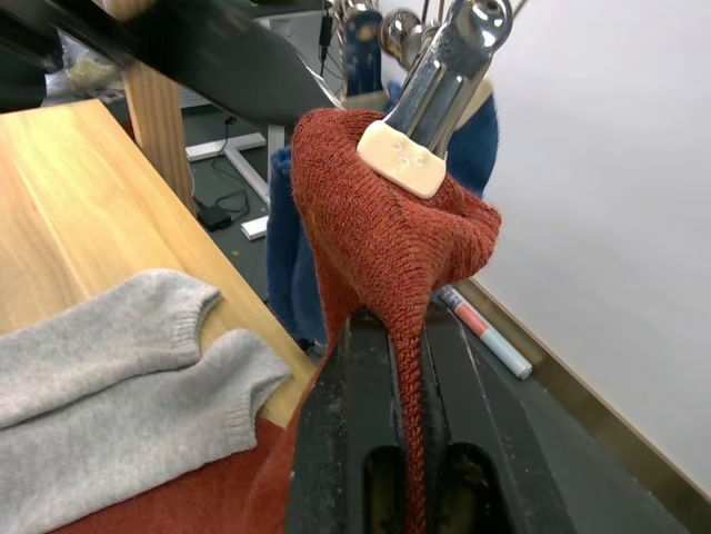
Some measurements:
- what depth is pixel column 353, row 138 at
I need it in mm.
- 101 millimeters
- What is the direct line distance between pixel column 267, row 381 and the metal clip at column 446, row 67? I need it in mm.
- 226 millimeters
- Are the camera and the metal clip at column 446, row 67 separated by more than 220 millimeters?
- No
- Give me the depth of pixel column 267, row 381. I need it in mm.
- 277 millimeters
